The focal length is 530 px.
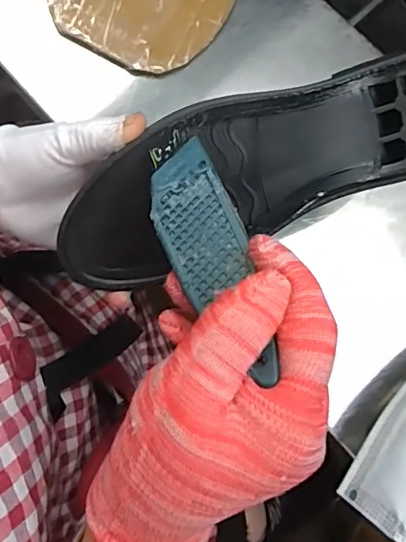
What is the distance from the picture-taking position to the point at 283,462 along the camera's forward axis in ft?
0.641

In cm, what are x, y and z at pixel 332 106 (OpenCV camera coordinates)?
(6.6, -8.5, 26.9)

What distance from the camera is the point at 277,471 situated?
0.197m

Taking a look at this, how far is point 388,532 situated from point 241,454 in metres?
0.205

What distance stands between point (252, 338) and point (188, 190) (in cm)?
8.4

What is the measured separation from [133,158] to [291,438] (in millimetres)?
148

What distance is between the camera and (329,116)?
0.271m

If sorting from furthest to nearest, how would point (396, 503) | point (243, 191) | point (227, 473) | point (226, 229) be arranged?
point (396, 503) > point (243, 191) > point (226, 229) > point (227, 473)

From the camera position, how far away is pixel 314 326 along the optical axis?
0.656ft

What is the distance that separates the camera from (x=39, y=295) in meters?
0.419

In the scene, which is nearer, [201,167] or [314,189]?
[201,167]

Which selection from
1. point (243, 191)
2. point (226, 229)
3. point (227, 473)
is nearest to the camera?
point (227, 473)

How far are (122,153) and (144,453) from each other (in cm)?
13.8

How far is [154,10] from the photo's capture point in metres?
0.411

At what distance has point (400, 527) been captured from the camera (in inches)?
13.87

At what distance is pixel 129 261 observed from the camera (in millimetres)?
290

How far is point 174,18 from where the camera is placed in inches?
16.26

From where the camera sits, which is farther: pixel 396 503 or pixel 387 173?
pixel 396 503

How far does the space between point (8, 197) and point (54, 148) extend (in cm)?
4.8

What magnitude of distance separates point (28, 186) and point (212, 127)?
0.359ft

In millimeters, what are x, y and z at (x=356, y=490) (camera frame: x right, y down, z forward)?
(95, 134, 374)

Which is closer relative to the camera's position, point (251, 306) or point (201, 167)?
point (251, 306)

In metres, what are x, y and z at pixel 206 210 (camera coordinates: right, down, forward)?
(0.001, -0.029, 0.244)
